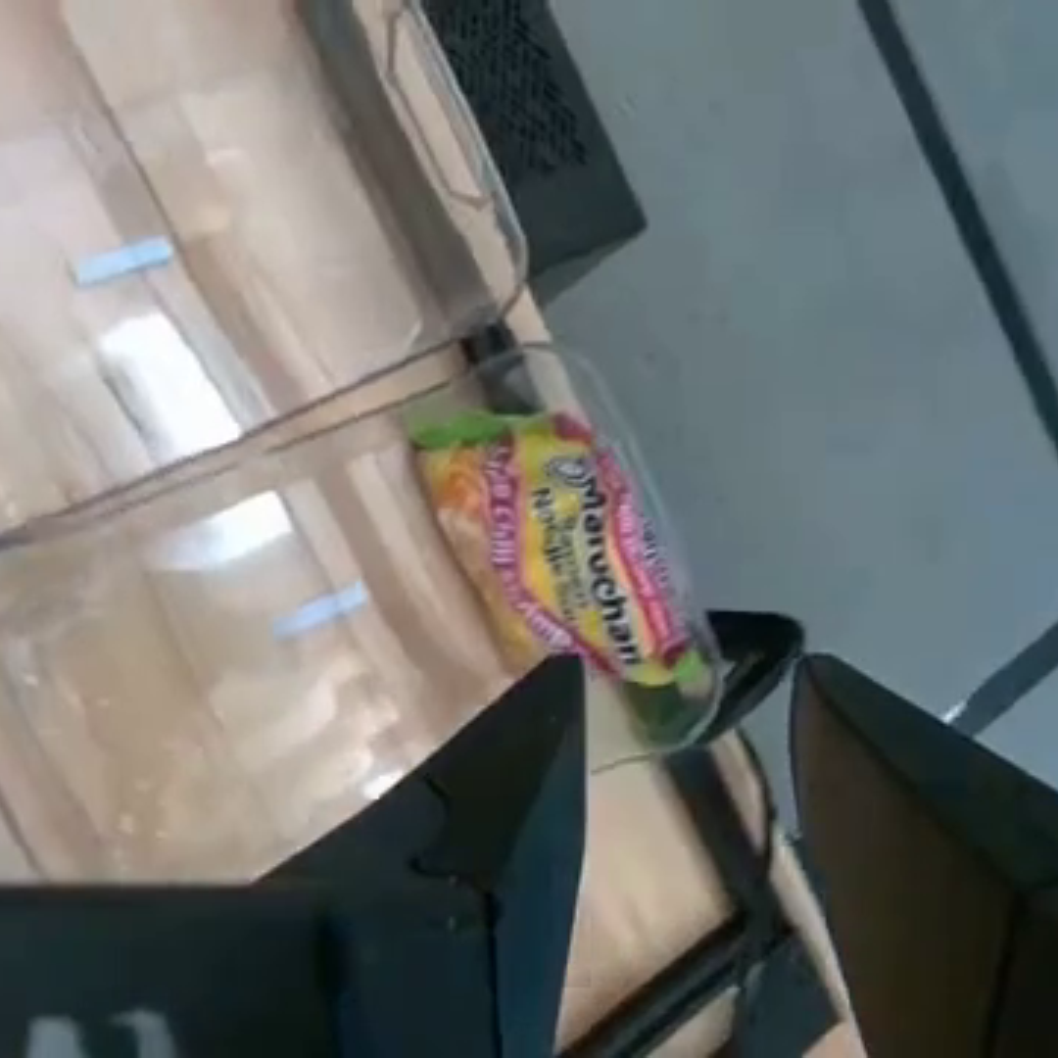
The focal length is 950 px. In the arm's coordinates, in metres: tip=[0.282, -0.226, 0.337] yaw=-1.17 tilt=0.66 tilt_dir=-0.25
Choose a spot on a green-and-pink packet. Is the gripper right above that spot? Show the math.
Green-and-pink packet: pixel (556, 553)
Going straight down, the gripper lands at: (292, 684)
Error right in the picture ≈ 0.090 m
Error up in the picture ≈ 0.053 m
Picture right, in the arm's axes = (cos(yaw), sin(yaw)) = (cos(-1.17), sin(-1.17)) = (0.390, -0.921)
Picture up, in the arm's axes = (-sin(yaw), cos(yaw)) = (0.921, 0.390)
Move = error right × picture right + error up × picture up = 0.090 × (0.390, -0.921) + 0.053 × (0.921, 0.390) = (0.084, -0.062) m
Target = tip + move = (0.282, -0.226) + (0.084, -0.062) = (0.366, -0.288) m
Distance to move = √(0.084² + (-0.062)²) = 0.104 m
Lined up (within 0.02 m)? 0.104 ≥ 0.02, so no
